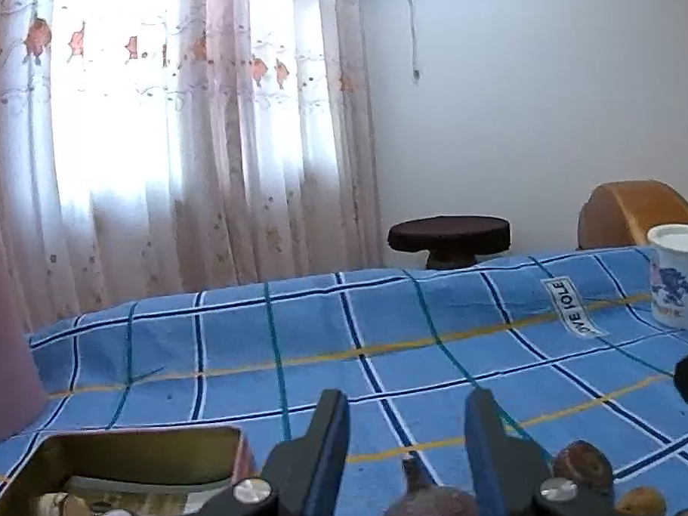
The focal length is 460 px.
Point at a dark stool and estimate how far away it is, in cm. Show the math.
Location: (455, 242)
Opposite edges: (387, 242), (509, 242)
Apparent size = 509 - 387 = 122 px
Real size ≈ 58.4 cm
Depth = focal length · real size / apparent size = 460 · 58.4 / 122 = 220.2 cm
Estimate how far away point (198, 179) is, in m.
1.340
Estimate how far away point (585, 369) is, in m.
0.379
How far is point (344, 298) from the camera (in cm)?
47.3
